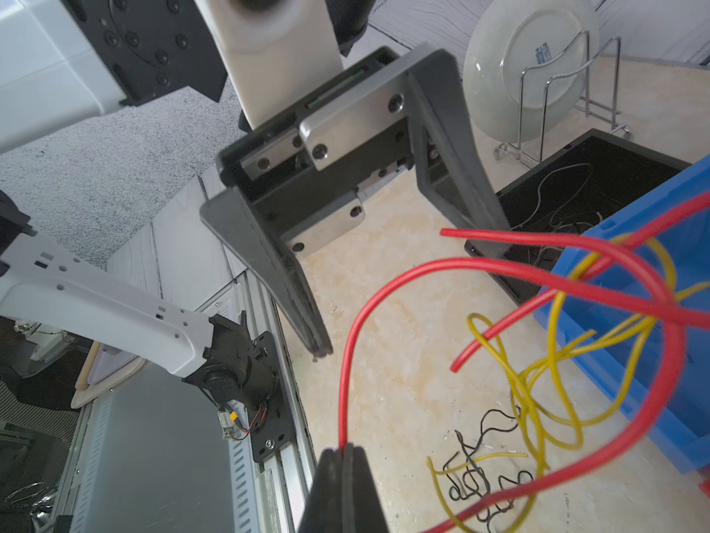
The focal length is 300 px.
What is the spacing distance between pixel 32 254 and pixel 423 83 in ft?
1.064

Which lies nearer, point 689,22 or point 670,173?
point 670,173

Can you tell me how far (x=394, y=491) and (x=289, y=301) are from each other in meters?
0.296

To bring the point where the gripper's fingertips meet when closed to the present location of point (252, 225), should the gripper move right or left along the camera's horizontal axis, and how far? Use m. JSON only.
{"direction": "left", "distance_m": 0.039}

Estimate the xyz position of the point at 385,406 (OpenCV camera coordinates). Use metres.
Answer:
(0.038, 0.166, 0.371)

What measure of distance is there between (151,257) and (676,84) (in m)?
0.900

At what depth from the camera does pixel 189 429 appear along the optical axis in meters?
0.494

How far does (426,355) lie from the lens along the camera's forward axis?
1.258 ft

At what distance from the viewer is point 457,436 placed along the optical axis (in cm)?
31.7

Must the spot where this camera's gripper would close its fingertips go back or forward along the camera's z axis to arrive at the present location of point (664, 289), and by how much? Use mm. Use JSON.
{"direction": "back", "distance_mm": 31}

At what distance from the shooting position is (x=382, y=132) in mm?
143

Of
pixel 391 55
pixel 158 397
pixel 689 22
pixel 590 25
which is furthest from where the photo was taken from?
pixel 158 397

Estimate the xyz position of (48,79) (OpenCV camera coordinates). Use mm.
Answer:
(-166, -94, 160)

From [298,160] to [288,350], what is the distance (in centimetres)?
40.2

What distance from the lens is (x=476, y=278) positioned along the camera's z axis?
410 millimetres

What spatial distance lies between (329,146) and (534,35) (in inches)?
15.64

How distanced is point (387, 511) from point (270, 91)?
368 mm

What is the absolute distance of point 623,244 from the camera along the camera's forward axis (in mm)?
78

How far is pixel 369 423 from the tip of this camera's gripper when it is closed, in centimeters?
30.6

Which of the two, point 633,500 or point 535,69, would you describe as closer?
point 633,500

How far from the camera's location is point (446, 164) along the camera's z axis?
5.43 inches

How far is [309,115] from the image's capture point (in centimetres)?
12.8

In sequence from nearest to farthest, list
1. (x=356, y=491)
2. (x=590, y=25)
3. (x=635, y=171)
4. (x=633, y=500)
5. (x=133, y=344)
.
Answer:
(x=356, y=491) → (x=633, y=500) → (x=133, y=344) → (x=635, y=171) → (x=590, y=25)

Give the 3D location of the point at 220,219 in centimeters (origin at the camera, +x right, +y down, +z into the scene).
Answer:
(-5.6, -1.8, 12.1)

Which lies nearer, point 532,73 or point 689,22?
point 532,73

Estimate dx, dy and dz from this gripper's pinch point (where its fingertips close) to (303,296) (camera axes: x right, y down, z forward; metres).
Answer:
(-0.019, -0.043, 0.038)

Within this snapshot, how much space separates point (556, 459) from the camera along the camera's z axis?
0.273 m
